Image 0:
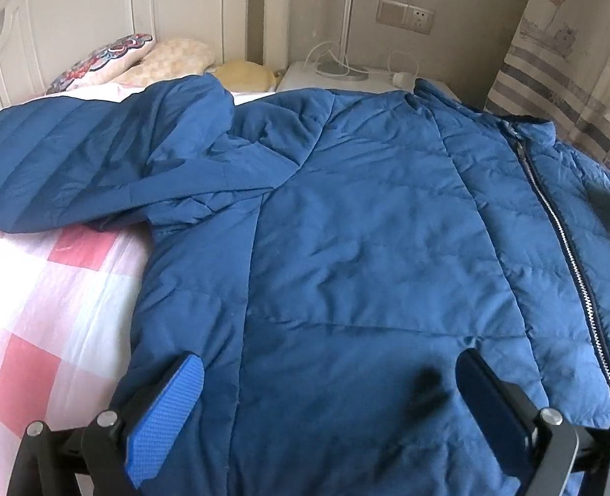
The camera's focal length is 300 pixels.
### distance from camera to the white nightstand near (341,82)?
0.706 metres

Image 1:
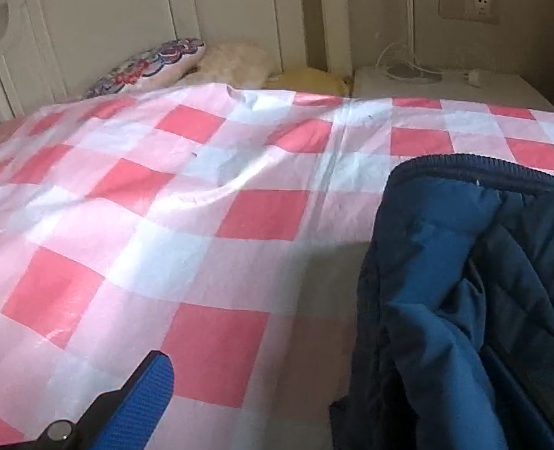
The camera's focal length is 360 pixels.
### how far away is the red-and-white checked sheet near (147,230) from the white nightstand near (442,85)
0.818 metres

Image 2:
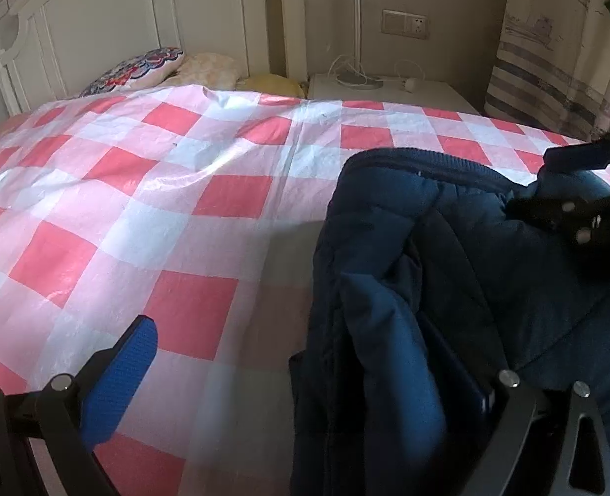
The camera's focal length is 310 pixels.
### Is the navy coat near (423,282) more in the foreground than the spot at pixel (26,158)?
Yes

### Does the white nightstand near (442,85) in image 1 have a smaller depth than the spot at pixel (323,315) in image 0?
No

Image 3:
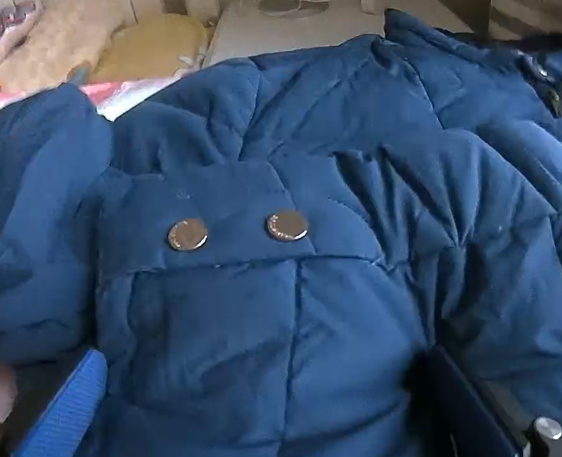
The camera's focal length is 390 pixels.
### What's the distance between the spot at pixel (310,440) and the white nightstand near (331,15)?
0.755 metres

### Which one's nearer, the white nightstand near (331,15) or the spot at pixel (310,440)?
The spot at pixel (310,440)

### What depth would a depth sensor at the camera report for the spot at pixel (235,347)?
0.095 metres

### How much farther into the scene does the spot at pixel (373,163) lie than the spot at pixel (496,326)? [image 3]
0.030 metres

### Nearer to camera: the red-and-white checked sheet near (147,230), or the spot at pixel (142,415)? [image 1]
The spot at pixel (142,415)

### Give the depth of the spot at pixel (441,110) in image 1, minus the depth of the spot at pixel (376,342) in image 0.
0.239 metres

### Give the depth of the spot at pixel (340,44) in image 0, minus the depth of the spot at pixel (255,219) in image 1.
0.521 metres

